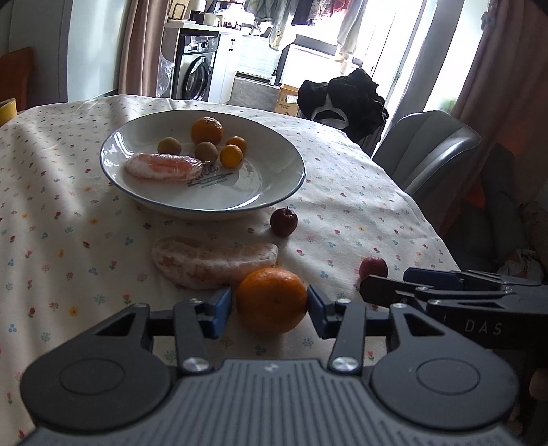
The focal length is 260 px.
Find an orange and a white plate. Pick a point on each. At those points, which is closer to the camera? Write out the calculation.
Orange: at (272, 304), depth ~ 13.0 cm
White plate: at (294, 185), depth ~ 22.1 cm
Comparison: 13.0 < 22.1
Closer to the camera: orange
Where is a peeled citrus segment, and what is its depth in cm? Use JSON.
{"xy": [212, 261], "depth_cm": 15.9}
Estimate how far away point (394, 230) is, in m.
0.277
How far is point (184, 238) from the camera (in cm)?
17.8
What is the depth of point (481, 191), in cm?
99.2
